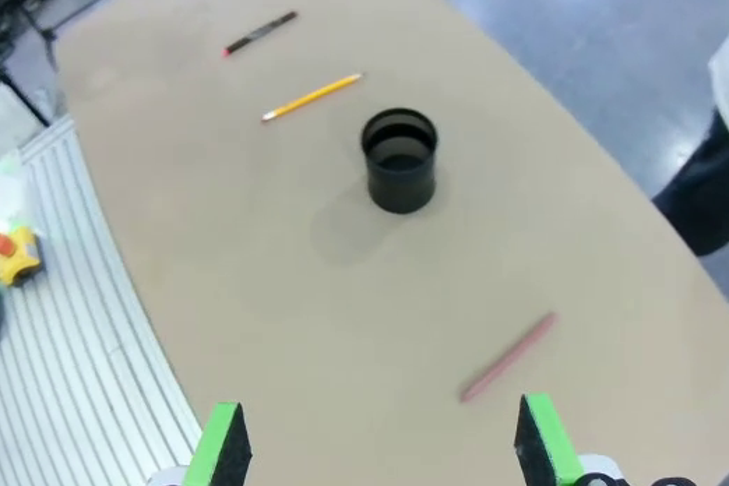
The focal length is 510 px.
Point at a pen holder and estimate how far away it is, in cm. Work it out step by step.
Location: (397, 136)
Opposite edges: (399, 109), (399, 212)
Apparent size = 212 − 109 = 103 px
Real size ≈ 11.9 cm
Depth = focal length × real size ÷ apparent size = 510 × 11.9 ÷ 103 = 58.9 cm
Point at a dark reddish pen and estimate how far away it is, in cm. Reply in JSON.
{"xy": [270, 27], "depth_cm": 71.3}
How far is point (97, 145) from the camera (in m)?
0.671
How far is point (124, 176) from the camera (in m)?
0.648
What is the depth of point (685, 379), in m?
0.507
